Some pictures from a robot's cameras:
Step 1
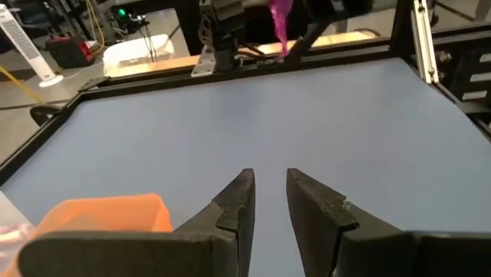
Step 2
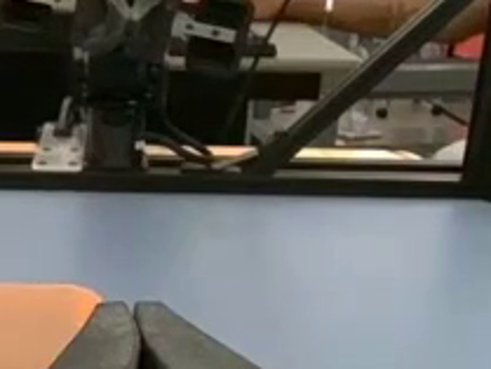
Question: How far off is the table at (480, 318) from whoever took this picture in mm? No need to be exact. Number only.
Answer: 556

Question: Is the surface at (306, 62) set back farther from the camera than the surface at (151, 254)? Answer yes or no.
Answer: yes

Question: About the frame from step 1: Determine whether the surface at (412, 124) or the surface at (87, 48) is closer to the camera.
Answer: surface at (412, 124)

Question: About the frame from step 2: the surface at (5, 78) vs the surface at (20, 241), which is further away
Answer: surface at (5, 78)

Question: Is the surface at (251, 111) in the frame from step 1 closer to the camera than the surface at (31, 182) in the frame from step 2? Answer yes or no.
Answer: yes

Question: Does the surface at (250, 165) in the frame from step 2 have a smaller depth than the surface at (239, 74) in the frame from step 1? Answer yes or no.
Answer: no

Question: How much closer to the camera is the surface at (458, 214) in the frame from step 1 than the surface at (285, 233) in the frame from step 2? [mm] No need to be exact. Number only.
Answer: 435

